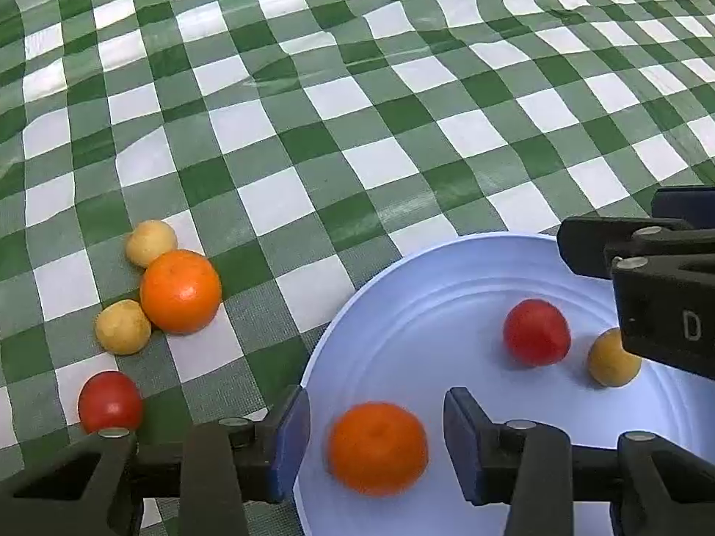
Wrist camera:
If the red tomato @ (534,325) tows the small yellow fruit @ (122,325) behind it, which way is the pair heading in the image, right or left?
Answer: right
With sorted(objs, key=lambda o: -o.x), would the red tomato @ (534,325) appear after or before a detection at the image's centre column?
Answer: before
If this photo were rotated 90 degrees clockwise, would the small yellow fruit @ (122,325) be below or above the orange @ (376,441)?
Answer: above
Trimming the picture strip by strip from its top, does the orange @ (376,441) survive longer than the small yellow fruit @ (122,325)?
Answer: yes
